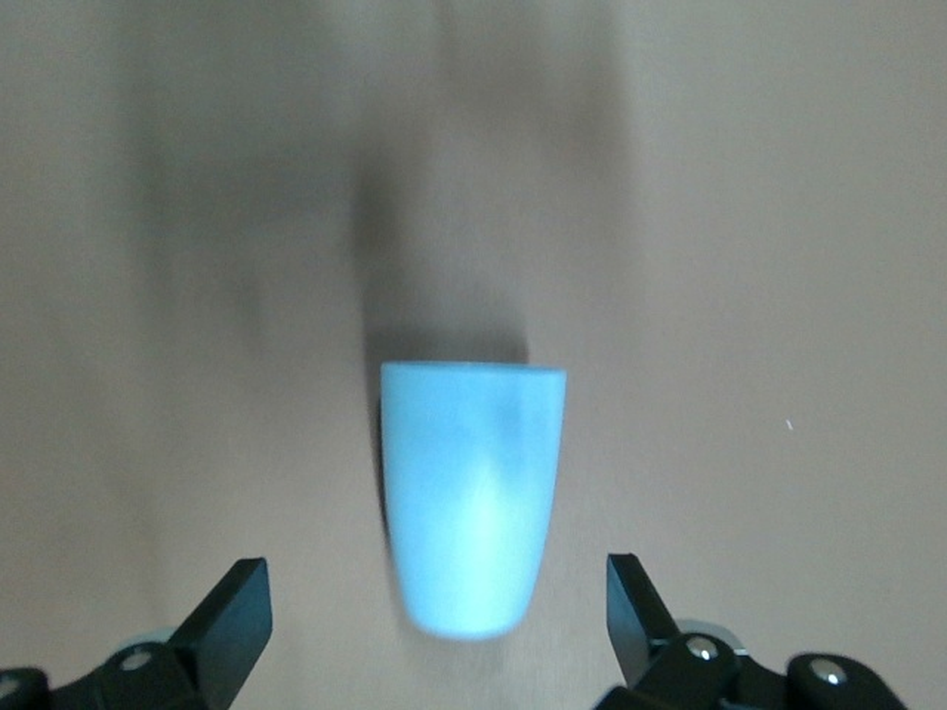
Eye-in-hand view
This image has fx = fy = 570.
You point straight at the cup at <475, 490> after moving 11 mm right and 4 mm up.
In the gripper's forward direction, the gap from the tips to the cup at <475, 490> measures 52 mm.
